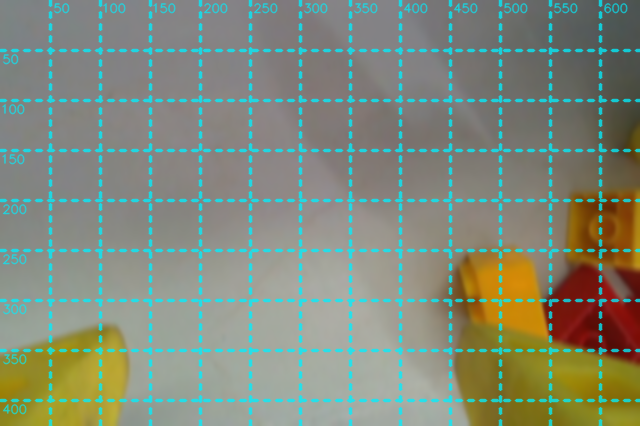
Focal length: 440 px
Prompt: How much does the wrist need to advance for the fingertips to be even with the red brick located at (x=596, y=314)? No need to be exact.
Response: That'd be 7 cm.

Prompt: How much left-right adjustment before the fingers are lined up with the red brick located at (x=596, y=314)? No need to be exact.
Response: 12 cm to the right or so.

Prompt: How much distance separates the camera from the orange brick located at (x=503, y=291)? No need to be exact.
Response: Its depth is about 16 cm.

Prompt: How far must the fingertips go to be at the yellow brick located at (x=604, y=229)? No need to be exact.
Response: About 16 cm.

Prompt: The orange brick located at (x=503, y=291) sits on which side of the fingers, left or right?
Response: Going by the photo, right.

